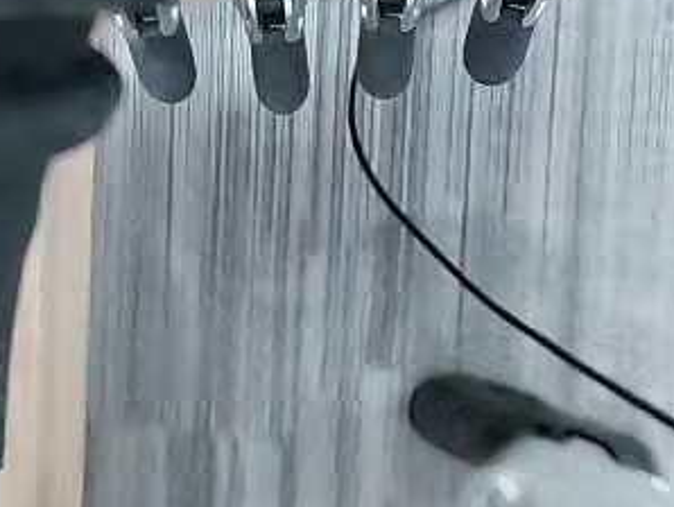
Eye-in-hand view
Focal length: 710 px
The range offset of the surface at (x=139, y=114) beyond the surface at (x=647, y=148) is 0.086 m.
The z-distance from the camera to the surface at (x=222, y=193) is 0.621 m.
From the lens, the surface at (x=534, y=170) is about 0.566 m away.
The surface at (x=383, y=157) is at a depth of 0.590 m.
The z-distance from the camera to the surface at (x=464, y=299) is 0.576 m.
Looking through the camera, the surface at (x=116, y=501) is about 0.634 m away.
